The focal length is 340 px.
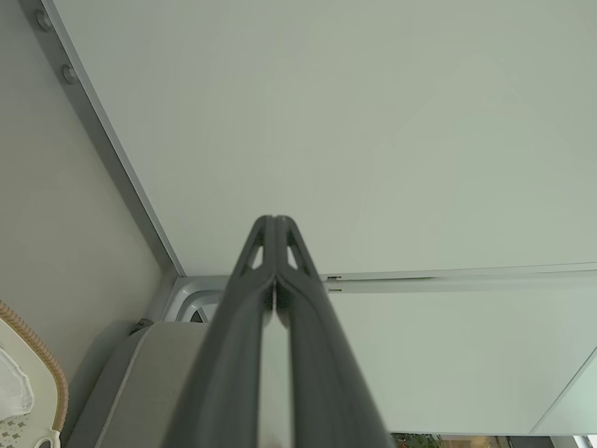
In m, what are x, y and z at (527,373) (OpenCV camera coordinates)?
(0.718, 0.470, 1.115)

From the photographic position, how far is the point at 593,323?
0.924 m

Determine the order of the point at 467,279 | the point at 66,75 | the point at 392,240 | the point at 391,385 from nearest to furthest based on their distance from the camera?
the point at 66,75, the point at 392,240, the point at 467,279, the point at 391,385

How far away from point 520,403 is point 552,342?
0.408 meters

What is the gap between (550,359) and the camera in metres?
1.053

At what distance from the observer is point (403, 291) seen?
2.944ft

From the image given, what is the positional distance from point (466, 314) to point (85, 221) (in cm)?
96.0

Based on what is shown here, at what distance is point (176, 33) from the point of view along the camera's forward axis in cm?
50.5

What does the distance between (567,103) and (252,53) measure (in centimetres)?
51.1

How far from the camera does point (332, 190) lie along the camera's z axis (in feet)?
2.286

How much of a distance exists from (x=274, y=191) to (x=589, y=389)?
1.256m

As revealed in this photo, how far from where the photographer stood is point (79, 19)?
19.31 inches

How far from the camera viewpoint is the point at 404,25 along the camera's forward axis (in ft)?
1.602

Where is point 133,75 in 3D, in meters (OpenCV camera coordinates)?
(-0.291, -0.263, 0.551)

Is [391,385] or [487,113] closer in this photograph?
[487,113]

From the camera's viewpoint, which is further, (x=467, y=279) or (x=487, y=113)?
(x=467, y=279)

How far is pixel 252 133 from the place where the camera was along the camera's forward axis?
61.8cm

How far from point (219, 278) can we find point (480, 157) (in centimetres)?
66.4

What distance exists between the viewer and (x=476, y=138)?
0.602m

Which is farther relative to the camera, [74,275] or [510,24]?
[74,275]

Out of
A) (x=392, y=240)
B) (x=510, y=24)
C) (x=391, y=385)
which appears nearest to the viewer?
(x=510, y=24)

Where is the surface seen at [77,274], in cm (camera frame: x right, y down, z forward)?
(-42.9, 9.9, 61.4)

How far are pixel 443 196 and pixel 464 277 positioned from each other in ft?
0.878
